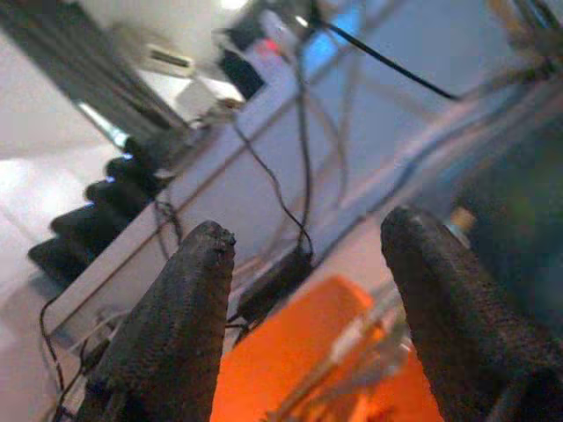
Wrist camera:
what is distance of the spot at pixel (374,153) to the camera
In mm, please. Roughly is fine. Answer: 512 mm
How far is the spot at pixel (484,406) from me, looking through this camera? In mm, please. Roughly is fine. Answer: 61 mm
How far is the spot at pixel (374,153) to the spot at pixel (127,246)? In mm, please. Roughly is fine. Answer: 421 mm
The spot at pixel (249,141) and the spot at pixel (127,246): which is further from the camera? Answer: The spot at pixel (127,246)
